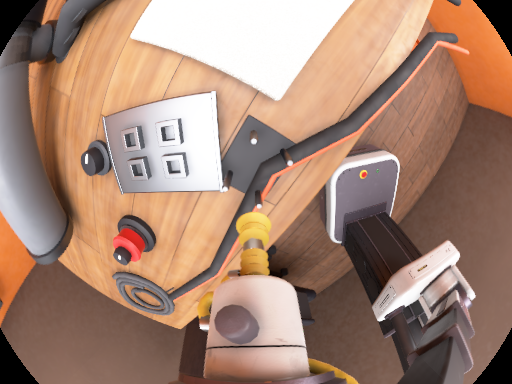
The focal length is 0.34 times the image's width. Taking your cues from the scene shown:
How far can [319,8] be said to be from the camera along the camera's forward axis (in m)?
0.131

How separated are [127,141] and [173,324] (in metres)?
0.910

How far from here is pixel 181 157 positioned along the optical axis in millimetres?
225

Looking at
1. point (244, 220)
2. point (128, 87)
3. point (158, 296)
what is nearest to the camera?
point (244, 220)

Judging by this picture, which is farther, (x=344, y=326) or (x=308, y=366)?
(x=344, y=326)

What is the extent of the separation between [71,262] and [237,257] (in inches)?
34.54

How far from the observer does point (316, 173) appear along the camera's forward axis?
26.7cm

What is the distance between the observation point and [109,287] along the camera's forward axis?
1.648 feet

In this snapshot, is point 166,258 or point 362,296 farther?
point 362,296

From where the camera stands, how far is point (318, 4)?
5.01 inches

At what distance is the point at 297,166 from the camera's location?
10.27 inches

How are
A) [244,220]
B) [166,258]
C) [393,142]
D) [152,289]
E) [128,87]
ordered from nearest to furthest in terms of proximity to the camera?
[244,220] → [128,87] → [166,258] → [152,289] → [393,142]

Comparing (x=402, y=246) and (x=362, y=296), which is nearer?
(x=402, y=246)

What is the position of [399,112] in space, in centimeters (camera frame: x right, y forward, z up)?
(98.7, 82.5, 54.7)

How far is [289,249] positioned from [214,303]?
141.1 centimetres

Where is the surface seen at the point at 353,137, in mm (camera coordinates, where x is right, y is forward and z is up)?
(154, 237, 86)

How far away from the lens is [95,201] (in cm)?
28.5

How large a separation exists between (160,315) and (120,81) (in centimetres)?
89.7

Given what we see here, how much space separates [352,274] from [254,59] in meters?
2.019

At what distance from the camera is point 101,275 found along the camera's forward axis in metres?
0.455

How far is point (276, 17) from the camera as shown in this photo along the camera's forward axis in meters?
0.144

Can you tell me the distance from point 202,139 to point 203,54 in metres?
0.120

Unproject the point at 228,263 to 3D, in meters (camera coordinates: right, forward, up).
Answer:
(-0.062, 0.369, -0.161)
